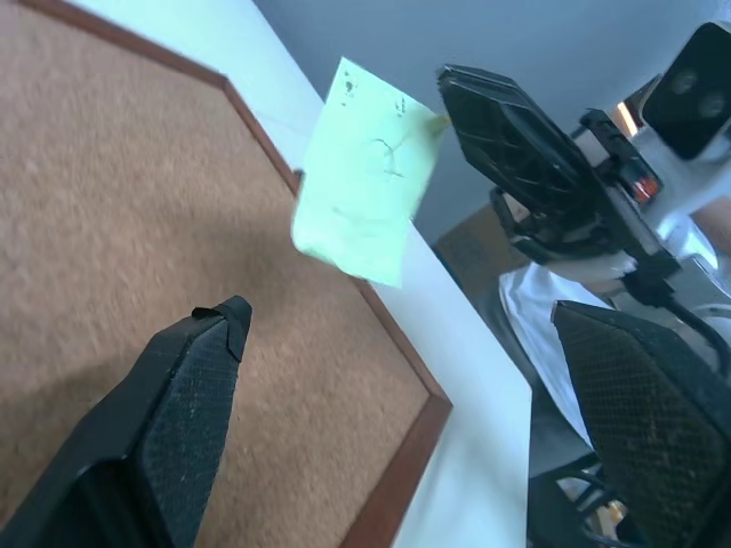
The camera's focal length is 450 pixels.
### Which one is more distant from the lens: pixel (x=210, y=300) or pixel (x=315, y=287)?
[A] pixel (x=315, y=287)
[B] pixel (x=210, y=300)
A

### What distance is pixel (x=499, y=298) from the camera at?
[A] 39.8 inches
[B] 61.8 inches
A

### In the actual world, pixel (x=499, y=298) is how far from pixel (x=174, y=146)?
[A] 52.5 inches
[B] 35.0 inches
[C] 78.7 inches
B

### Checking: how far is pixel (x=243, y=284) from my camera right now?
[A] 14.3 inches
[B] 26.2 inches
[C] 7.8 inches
C

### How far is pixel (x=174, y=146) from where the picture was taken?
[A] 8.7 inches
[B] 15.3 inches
A

